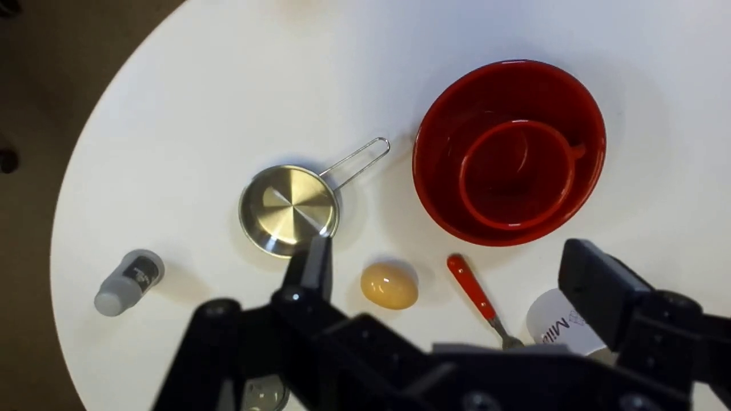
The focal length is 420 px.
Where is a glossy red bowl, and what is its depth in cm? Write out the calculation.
Position in the image: (485, 97)
Edges: (425, 208), (592, 97)
Span in pixels = √((592 - 425)² + (208 - 97)²) = 201 px
Real span ≈ 16.2 cm
Distance = focal length · real span / span in pixels = 420 · 16.2 / 201 = 33.9 cm
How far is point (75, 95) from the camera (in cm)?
119.1
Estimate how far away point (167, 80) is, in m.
0.404
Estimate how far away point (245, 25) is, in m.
0.384
